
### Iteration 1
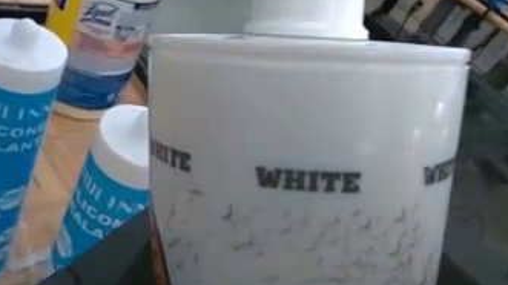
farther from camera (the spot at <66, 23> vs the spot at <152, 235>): spot at <66, 23>
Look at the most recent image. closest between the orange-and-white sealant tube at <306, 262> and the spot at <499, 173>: orange-and-white sealant tube at <306, 262>

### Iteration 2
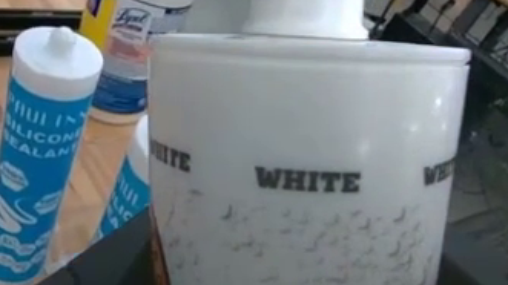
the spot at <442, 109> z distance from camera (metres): 0.07
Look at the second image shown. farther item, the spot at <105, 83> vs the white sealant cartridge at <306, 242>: spot at <105, 83>
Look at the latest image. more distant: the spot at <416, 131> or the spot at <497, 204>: spot at <497, 204>

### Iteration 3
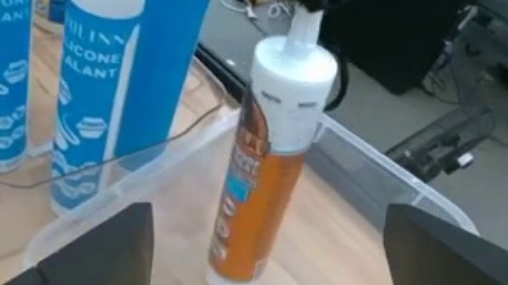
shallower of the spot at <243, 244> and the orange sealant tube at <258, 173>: orange sealant tube at <258, 173>
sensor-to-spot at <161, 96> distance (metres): 0.40
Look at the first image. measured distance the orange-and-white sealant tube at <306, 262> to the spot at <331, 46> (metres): 0.03
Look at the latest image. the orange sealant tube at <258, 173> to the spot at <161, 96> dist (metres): 0.13
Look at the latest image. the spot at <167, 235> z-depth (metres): 0.44
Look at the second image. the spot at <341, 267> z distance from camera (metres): 0.07
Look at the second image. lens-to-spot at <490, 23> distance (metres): 2.76
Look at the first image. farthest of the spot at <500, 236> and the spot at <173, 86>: spot at <500, 236>
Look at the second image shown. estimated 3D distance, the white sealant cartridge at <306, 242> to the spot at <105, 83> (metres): 0.50
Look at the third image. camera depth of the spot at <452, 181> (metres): 2.10
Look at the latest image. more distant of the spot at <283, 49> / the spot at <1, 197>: spot at <1, 197>
